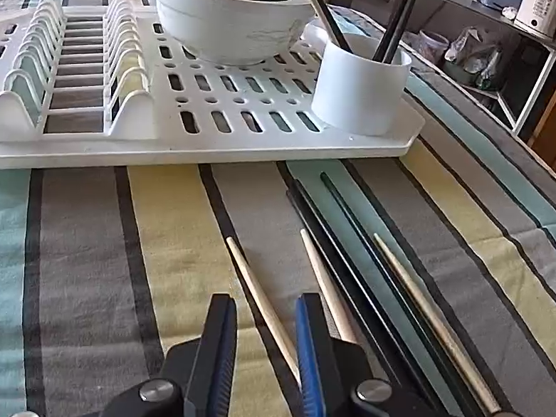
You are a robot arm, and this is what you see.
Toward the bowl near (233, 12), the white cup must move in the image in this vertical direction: up.
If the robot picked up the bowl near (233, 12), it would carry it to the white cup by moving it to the right in the frame.
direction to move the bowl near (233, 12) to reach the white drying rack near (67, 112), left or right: left
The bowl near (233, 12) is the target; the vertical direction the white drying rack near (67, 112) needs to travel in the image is up.
